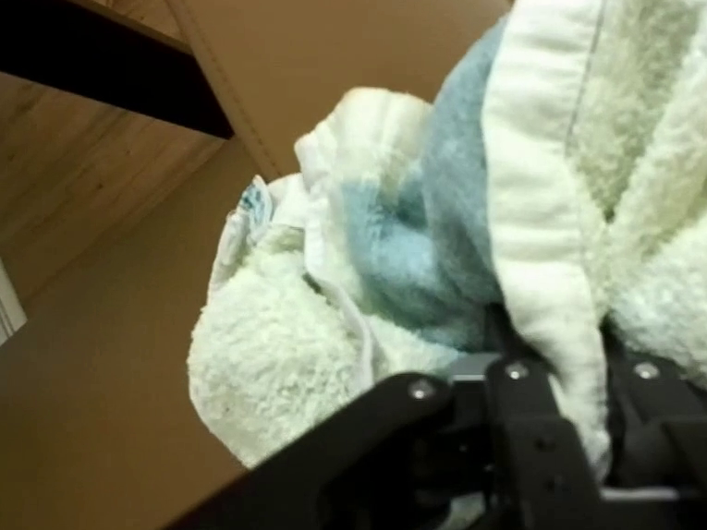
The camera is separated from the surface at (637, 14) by thirteen centimetres.
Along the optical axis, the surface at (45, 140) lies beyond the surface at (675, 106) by one hundred seventeen centimetres.
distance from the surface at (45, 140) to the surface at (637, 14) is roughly one hundred thirty-four centimetres
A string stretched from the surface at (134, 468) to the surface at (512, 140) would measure forty-nine centimetres.
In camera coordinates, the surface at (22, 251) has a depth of one hundred thirty-three centimetres.
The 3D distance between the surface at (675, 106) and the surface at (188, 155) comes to one hundred nine centimetres.
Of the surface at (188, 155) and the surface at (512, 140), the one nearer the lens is the surface at (512, 140).
